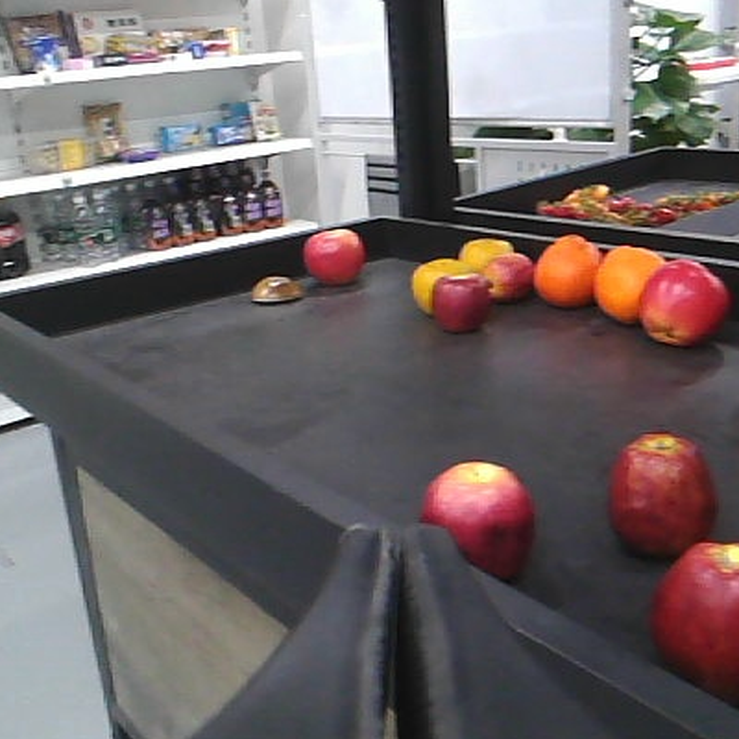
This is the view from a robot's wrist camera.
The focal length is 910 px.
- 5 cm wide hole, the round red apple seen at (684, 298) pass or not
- no
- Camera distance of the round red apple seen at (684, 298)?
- 1017 mm.
